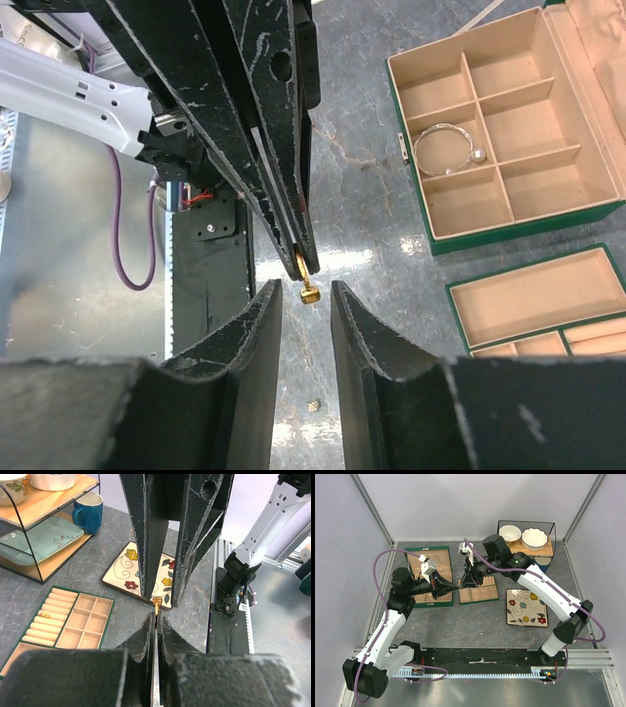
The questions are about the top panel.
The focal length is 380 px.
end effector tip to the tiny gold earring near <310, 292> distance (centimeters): 0.2
